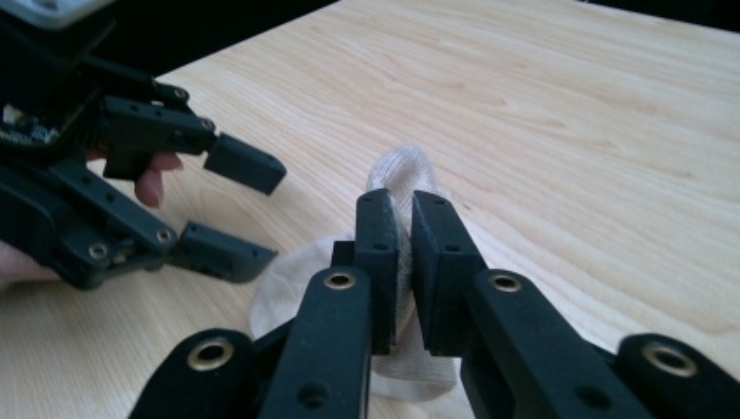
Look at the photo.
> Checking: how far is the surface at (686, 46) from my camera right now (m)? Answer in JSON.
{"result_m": 0.350}
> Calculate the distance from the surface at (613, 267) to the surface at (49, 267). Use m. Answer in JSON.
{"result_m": 0.250}
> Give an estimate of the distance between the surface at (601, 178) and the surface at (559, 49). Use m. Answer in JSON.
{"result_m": 0.183}
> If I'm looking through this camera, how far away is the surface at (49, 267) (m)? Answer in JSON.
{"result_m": 0.132}
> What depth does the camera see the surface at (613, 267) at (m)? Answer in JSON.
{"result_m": 0.198}
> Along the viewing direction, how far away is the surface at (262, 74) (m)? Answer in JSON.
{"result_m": 0.375}
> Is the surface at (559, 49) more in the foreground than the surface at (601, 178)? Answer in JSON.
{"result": false}
